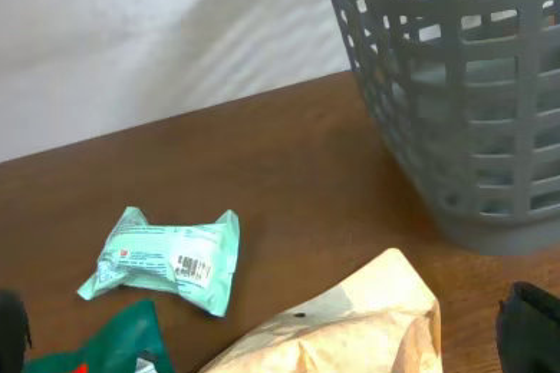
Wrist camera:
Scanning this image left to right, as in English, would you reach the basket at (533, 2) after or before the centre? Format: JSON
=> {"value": "after"}
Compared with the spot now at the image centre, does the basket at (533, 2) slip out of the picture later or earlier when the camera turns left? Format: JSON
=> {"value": "earlier"}
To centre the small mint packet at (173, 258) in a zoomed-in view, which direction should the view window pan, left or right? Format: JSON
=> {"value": "left"}
